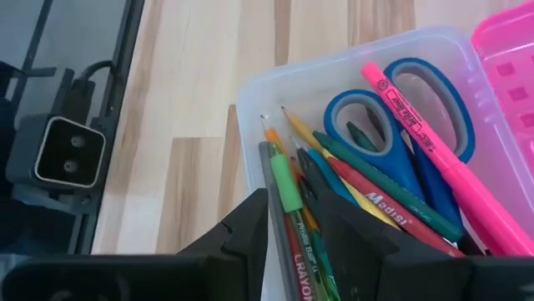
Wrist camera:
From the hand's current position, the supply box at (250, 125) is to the left.
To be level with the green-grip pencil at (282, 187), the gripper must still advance 4.3 centimeters.
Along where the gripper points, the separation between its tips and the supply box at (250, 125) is 9.5 centimeters.
